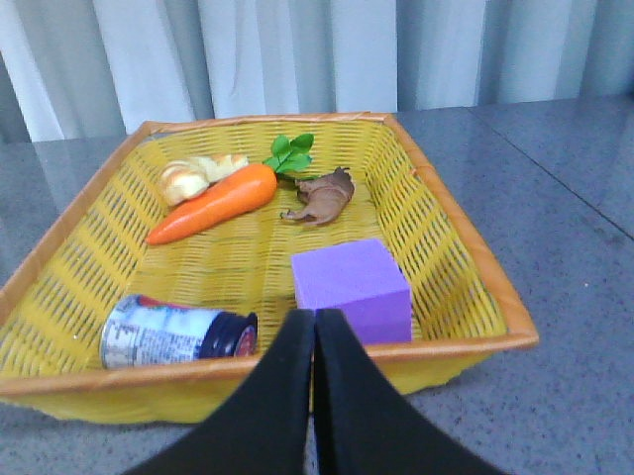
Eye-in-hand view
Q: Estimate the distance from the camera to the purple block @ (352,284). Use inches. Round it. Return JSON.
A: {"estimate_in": 11}
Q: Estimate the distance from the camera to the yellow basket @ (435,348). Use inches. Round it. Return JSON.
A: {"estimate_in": 9}
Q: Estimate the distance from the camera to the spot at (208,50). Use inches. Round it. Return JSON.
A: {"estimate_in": 26}
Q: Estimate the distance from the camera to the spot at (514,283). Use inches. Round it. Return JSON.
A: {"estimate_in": 15}
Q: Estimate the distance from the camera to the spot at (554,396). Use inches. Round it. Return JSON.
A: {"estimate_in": 12}
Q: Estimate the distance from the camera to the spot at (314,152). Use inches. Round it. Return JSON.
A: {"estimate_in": 22}
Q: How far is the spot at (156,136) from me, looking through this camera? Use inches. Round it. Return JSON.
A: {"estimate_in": 21}
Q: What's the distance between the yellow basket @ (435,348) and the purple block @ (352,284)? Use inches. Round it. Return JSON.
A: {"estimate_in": 3}
